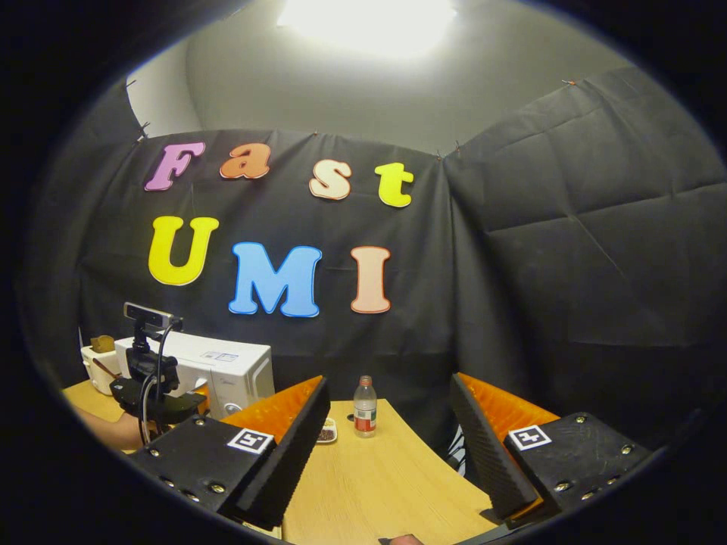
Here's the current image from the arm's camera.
The Euclidean distance from the point at [469, 125] to the microwave at [223, 367] measures 223 centimeters.
Subtracting the depth of the point at [282, 412] from that of the bottle at [364, 409] gives 41 centimeters.
Weighing the microwave at [223, 367] against the point at [332, 228] for camera distance, the nearer is the microwave at [223, 367].
The straight-line distance between the point at [580, 229] and the bottle at [364, 409] is 75 centimeters.
The range from the camera to the point at [469, 125] is 150 centimeters.
Measured point to point, the point at [428, 346] and the point at [332, 228] are 69 centimeters apart.
Given the point at [419, 190] and the point at [580, 229], the farther one from the lens is the point at [419, 190].
